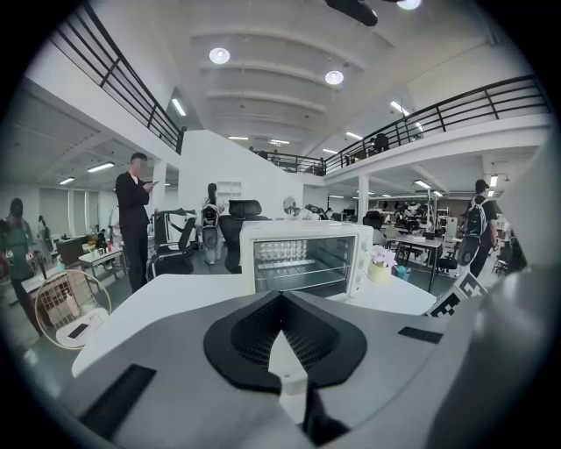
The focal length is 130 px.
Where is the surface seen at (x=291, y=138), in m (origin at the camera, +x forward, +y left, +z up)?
(7.778, -0.755, 5.635)

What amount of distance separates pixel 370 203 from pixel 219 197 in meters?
5.168

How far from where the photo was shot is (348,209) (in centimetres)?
889.1

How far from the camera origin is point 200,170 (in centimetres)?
350.6

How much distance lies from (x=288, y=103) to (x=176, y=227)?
21.996 feet

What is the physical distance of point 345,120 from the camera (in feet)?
14.255

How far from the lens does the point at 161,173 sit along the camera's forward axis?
2.550 meters

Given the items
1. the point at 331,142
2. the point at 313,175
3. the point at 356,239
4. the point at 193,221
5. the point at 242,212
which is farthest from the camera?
the point at 331,142

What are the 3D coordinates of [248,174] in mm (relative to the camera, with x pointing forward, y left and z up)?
(3874, 971, 1563)

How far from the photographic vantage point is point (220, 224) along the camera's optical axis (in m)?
1.283

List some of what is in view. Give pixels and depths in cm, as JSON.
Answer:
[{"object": "oven", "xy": [301, 253], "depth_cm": 61.9}]

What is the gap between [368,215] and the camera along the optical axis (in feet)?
9.537

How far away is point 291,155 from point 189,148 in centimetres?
430.4

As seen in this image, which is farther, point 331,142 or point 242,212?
point 331,142

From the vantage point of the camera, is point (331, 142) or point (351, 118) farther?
point (331, 142)

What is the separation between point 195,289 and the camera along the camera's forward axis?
1.564 ft

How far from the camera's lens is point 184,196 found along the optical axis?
11.421ft

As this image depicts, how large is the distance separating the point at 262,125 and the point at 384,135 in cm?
614.7
